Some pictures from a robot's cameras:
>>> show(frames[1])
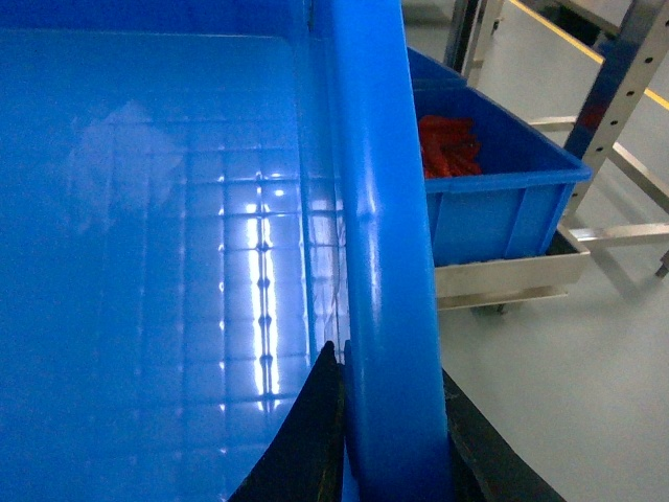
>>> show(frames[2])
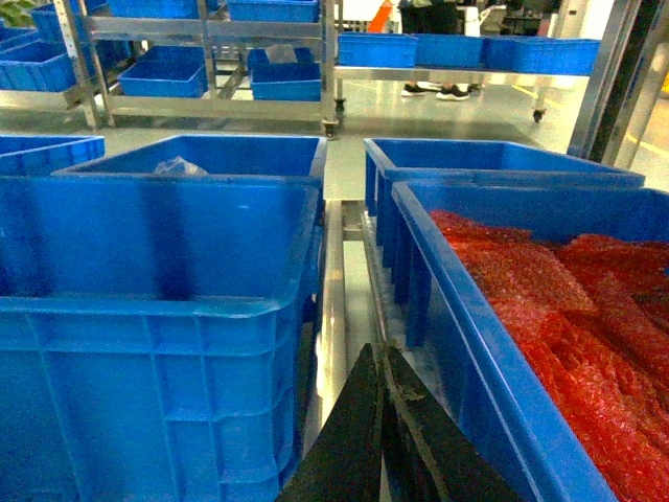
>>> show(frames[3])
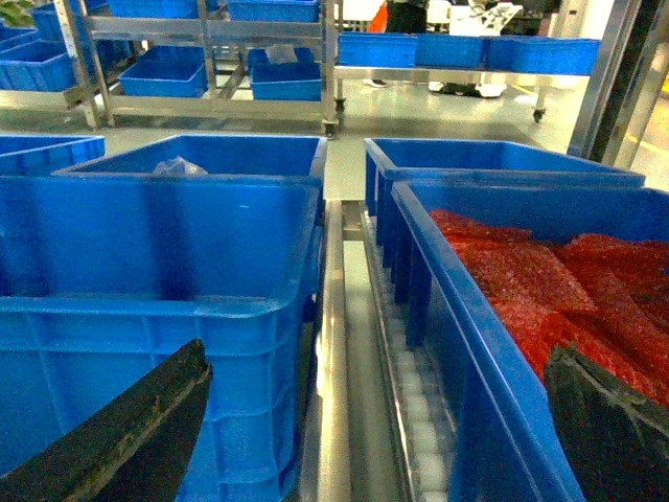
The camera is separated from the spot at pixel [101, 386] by 24.8 centimetres.
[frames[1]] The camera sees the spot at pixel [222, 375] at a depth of 21.5 centimetres.
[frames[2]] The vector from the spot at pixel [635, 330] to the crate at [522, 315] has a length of 10.4 centimetres.
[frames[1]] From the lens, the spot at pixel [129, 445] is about 20.0 centimetres away.
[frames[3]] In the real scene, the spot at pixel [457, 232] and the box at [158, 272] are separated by 39.4 centimetres, point to point.
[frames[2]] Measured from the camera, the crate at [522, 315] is 35.8 centimetres away.
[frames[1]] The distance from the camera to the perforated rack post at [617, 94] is 85.0 centimetres.
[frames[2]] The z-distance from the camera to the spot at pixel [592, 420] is 23.5 centimetres.
